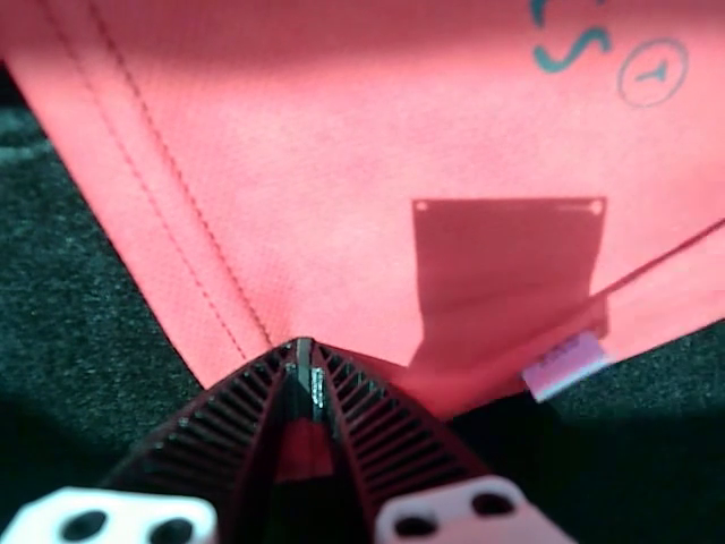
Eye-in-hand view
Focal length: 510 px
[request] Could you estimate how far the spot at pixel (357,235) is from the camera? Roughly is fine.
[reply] 113mm
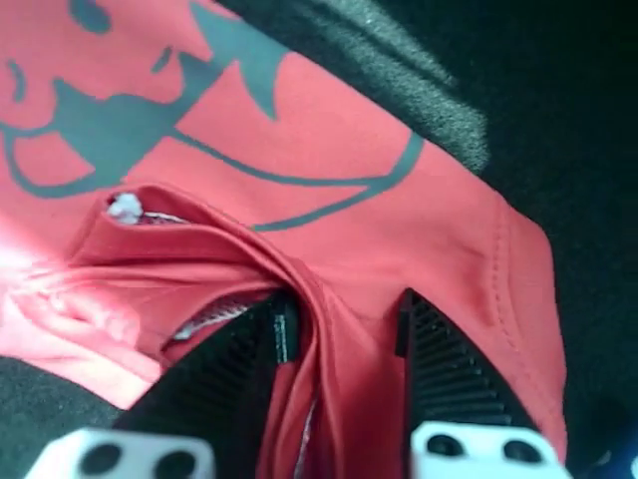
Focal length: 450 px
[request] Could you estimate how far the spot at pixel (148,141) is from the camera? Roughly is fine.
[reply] 132mm
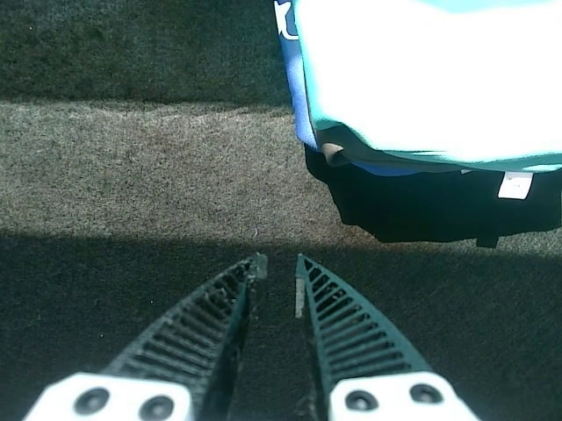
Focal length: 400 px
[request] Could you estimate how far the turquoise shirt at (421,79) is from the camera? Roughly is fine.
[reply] 188mm
